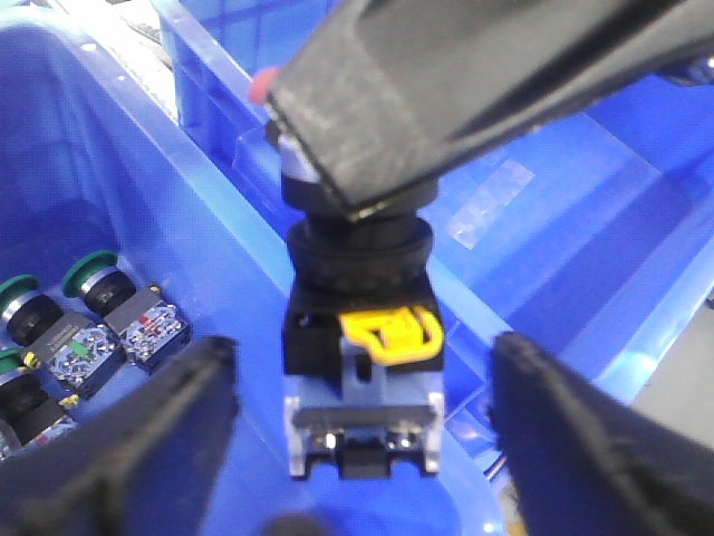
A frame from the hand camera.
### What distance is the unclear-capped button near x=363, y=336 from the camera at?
12.0 centimeters

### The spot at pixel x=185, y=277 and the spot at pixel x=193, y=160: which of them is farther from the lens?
the spot at pixel x=185, y=277

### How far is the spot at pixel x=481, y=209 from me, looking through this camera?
49.9 centimeters

